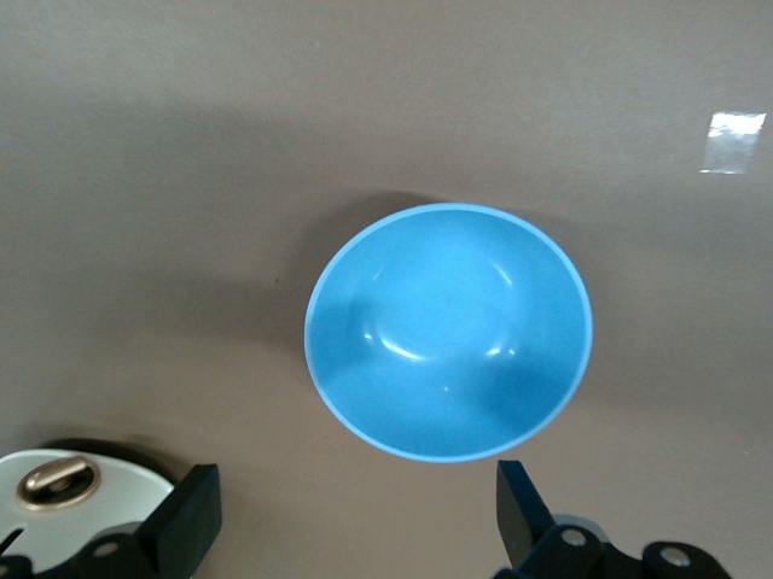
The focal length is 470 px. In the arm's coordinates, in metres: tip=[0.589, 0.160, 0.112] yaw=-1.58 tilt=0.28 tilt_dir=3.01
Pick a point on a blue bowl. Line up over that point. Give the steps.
Blue bowl: at (449, 326)
Going straight down, the gripper lands at: (378, 330)
Offset right in the image ≈ 0.041 m
Offset up in the image ≈ 0.000 m
Image right, in the arm's axes = (cos(yaw), sin(yaw)) = (cos(-1.58), sin(-1.58)) = (-0.009, -1.000)
Image up, in the arm's axes = (-sin(yaw), cos(yaw)) = (1.000, -0.009)
Move = offset right × image right + offset up × image up = 0.041 × (-0.009, -1.000) + 0.000 × (1.000, -0.009) = (0.000, -0.041) m
New position = tip + move = (0.589, 0.160) + (0.000, -0.041) = (0.589, 0.119) m
Length of the move = √(0.000² + (-0.041)²) = 0.041 m
Lined up to begin with (within 0.02 m)? 0.041 ≥ 0.02, so no
